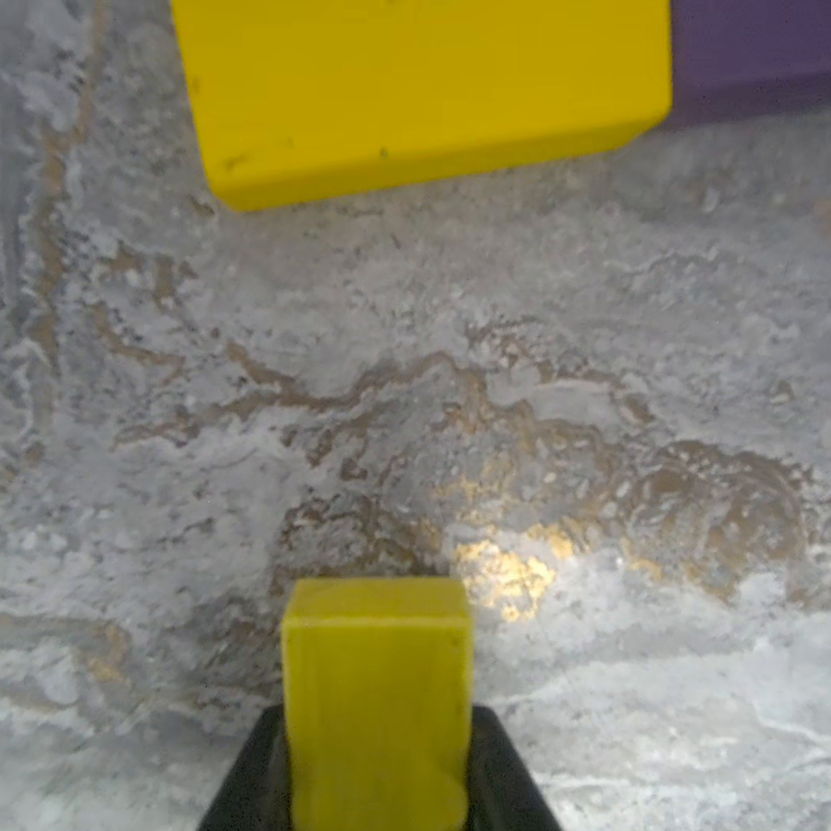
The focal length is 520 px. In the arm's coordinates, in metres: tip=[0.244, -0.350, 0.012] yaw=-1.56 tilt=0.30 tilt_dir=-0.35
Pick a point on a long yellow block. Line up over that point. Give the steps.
Long yellow block: at (378, 648)
Where the gripper would land: (381, 740)
Gap right in the picture ≈ -0.002 m
Gap up in the picture ≈ 0.026 m
Picture right, in the arm's axes = (cos(yaw), sin(yaw)) = (cos(-1.56), sin(-1.56)) = (0.011, -1.000)
Picture up, in the arm's axes = (-sin(yaw), cos(yaw)) = (1.000, 0.011)
Move = gap right × picture right + gap up × picture up = -0.002 × (0.011, -1.000) + 0.026 × (1.000, 0.011) = (0.026, 0.002) m
Target = tip + move = (0.244, -0.350) + (0.026, 0.002) = (0.270, -0.348) m
Length of the move = √(0.026² + 0.002²) = 0.026 m
Lined up before the move (within 0.02 m)? 0.026 ≥ 0.02, so no
